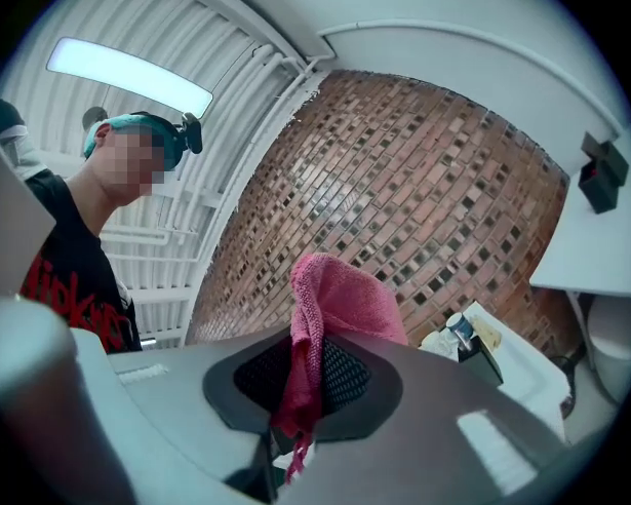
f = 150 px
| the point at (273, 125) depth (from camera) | 109.5 cm |
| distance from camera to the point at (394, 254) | 65.7 cm |
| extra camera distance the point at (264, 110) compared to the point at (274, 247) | 17.1 cm |
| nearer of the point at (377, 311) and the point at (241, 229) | the point at (377, 311) |
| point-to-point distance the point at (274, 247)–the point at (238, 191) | 78.4 cm |
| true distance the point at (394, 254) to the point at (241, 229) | 121.5 cm |
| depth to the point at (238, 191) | 134.9 cm |
